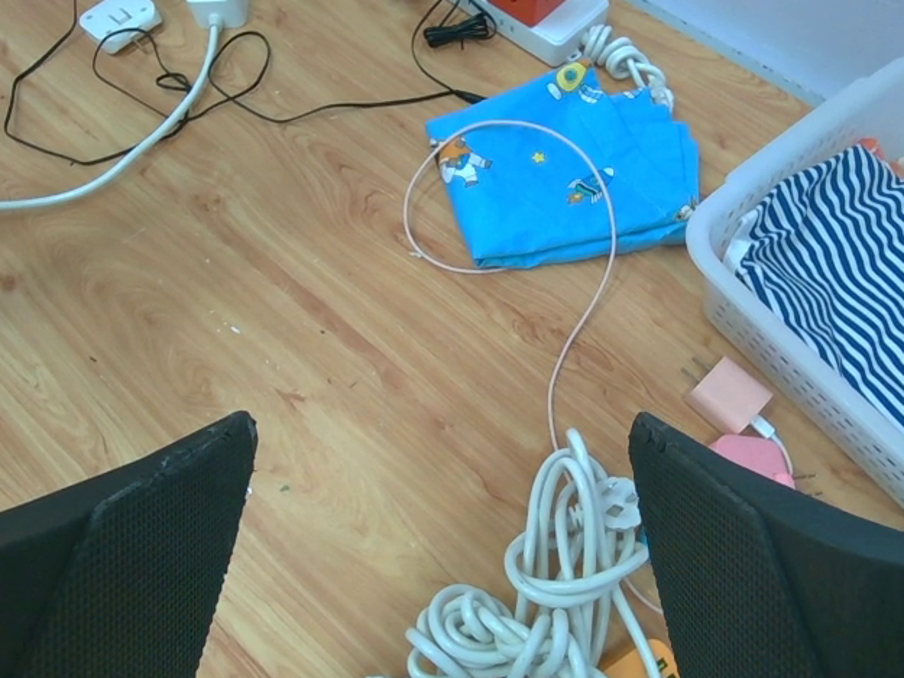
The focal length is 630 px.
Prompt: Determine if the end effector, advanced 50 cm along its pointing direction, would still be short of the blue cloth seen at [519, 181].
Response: No

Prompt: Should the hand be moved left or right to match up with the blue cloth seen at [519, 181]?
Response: right

